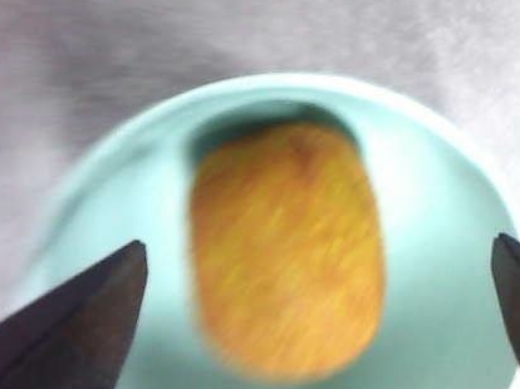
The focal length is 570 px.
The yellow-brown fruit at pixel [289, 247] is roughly 5 cm across.
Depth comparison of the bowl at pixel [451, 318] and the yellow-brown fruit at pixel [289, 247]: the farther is the bowl.
